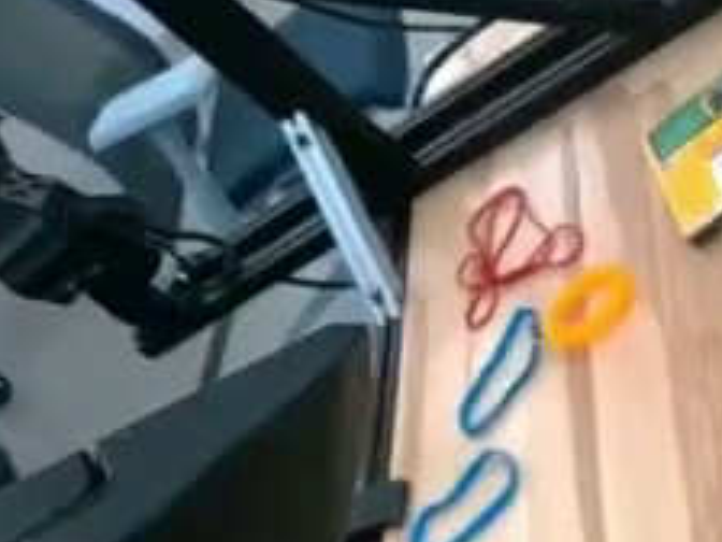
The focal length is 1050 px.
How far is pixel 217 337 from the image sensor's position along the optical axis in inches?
106.28

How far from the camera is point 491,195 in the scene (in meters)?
0.698

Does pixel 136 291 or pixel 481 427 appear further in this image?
pixel 136 291

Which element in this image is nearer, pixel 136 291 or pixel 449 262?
pixel 449 262

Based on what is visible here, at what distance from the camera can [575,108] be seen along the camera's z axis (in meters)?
0.685

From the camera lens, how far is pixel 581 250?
596mm

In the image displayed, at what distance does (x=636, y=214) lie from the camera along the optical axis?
22.68 inches

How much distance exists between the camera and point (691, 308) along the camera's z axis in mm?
507

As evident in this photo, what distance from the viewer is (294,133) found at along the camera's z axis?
72.3 centimetres

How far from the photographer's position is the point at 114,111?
1.645 meters

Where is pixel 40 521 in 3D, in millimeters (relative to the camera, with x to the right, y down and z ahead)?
(-19, 15, 71)

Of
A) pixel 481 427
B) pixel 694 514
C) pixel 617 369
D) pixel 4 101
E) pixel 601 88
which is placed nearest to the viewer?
pixel 694 514

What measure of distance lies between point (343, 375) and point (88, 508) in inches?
1.26

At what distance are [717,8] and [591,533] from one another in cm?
34.5

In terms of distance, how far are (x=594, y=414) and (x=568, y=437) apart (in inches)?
0.69

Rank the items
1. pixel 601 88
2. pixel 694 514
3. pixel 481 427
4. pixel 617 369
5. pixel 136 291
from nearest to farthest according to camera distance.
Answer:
pixel 694 514
pixel 617 369
pixel 481 427
pixel 601 88
pixel 136 291

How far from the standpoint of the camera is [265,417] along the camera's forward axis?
8.7 centimetres

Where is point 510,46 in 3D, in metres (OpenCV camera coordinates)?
(0.110, -0.164, 0.756)

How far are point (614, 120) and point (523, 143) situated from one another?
3.09 inches

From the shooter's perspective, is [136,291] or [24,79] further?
[24,79]

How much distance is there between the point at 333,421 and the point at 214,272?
0.798 m

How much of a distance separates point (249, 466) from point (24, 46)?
1.936 m

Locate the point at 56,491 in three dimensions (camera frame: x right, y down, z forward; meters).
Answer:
(-0.019, 0.014, 0.075)
